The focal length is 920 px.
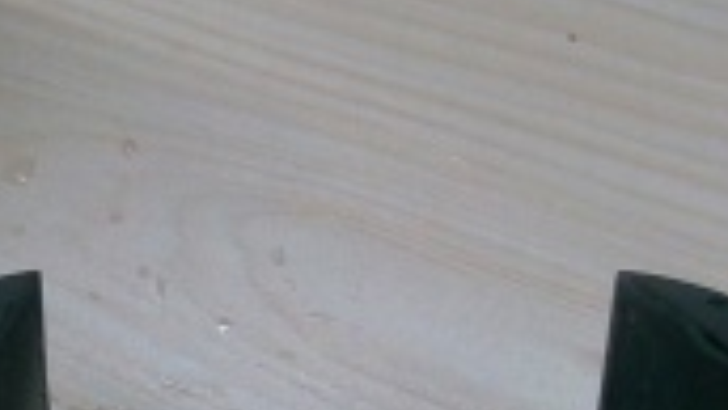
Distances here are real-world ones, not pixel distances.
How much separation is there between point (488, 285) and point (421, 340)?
0.060 ft

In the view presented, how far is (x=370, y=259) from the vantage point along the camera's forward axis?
0.18 meters

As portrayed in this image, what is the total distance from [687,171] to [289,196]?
0.08 m

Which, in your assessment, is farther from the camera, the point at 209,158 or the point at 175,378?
the point at 209,158

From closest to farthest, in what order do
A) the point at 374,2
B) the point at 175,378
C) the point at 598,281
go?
the point at 175,378 → the point at 598,281 → the point at 374,2

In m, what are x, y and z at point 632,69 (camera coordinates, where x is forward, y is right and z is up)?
(0.218, 0.059, 0.030)

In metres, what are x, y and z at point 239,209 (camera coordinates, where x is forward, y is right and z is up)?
(0.181, -0.025, -0.001)

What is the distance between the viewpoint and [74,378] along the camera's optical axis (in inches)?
6.02

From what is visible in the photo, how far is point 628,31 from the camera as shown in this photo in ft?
0.74

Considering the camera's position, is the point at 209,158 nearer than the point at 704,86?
Yes

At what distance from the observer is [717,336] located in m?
0.09

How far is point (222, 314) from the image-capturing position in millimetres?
164

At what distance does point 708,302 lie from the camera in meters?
0.09

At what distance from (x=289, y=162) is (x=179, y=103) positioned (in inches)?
1.15

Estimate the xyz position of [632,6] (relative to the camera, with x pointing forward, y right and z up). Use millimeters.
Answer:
(233, 63, 47)

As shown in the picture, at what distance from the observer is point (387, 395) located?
0.16 metres

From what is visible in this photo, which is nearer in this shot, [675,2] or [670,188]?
[670,188]

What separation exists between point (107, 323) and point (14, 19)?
0.09m

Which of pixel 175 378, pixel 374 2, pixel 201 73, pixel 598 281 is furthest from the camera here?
pixel 374 2

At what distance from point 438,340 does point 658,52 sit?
0.318ft

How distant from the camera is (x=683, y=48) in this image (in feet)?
0.74

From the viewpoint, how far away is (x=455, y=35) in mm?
221
